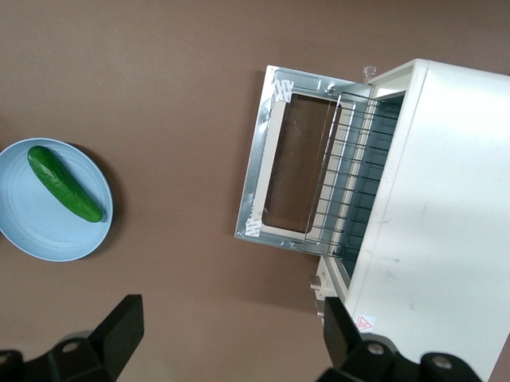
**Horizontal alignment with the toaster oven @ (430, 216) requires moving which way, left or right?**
right

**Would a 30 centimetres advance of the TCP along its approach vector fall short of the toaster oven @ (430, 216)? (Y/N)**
N.

